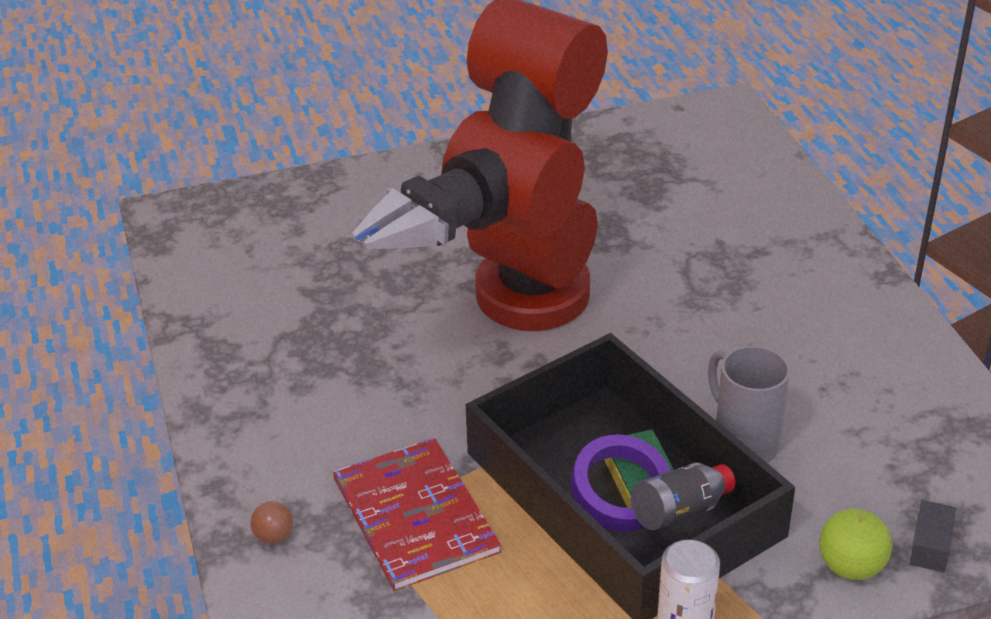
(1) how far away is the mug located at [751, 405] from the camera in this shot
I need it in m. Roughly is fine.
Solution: about 1.7 m
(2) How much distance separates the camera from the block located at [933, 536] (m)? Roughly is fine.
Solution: about 1.6 m
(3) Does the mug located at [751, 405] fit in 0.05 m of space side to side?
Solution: no
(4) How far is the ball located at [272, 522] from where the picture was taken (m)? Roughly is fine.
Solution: about 1.6 m
